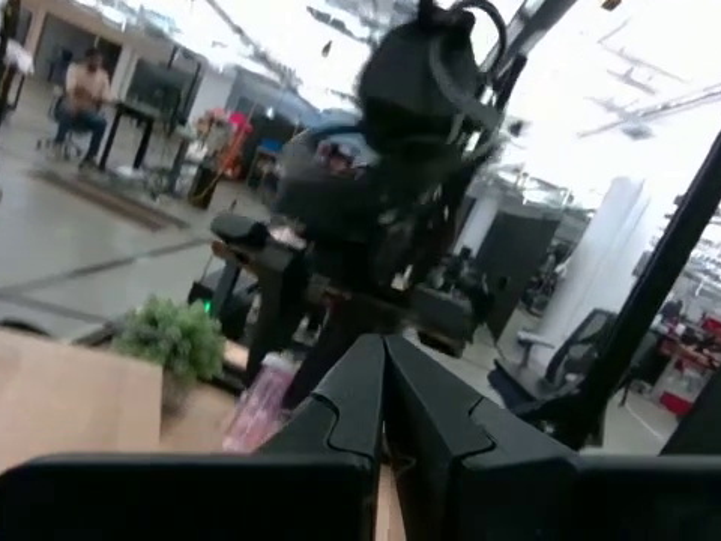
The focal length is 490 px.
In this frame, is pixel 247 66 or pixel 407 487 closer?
pixel 407 487

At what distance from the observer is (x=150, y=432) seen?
0.384 metres

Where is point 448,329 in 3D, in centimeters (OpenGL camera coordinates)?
(5.6, -3.8, -31.4)

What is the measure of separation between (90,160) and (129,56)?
117.5 centimetres

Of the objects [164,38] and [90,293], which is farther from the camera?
[164,38]

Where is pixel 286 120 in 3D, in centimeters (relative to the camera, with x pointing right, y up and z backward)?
(-82.5, 164.7, -535.3)

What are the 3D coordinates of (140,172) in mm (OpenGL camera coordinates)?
(-2458, 1097, -5342)

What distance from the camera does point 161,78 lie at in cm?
512.6

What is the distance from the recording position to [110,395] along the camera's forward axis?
404 mm

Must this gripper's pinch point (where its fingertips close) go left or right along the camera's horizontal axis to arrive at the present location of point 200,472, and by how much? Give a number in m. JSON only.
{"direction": "left", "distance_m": 0.018}

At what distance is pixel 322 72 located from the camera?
5.229 m

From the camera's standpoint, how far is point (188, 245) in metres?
4.378

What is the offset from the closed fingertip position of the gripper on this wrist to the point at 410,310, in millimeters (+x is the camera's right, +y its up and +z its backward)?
(26, -6, -211)

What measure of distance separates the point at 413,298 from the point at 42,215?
13.323 feet

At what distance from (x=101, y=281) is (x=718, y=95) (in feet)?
14.810

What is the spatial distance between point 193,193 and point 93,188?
40.52 inches

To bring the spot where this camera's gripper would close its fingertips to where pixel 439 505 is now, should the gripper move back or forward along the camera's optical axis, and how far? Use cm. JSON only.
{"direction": "back", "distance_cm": 4.4}

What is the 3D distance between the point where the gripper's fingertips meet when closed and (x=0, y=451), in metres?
0.324

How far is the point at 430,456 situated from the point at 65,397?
0.402 metres

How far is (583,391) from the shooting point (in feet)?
2.394

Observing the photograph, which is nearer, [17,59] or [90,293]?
[90,293]

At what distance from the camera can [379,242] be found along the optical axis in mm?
313

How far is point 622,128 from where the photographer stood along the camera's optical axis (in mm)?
4672

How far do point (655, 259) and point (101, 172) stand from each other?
5720 millimetres

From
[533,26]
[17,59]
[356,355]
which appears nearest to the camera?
[356,355]

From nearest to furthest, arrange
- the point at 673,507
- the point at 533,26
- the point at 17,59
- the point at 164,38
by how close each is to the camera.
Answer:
the point at 673,507
the point at 533,26
the point at 17,59
the point at 164,38

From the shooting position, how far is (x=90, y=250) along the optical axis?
130.75 inches
